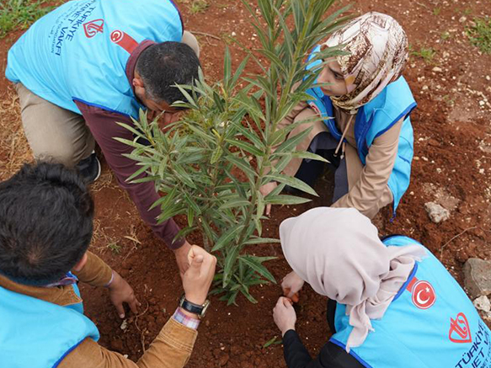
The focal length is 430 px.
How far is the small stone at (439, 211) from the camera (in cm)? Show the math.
Endpoints: (426, 211), (449, 211)
True size ≈ 13.9 cm
Size in the image = 449 - 426 = 23 px
Depth = focal length × true size / size in the image = 430 × 13.9 / 23 = 259.9 cm
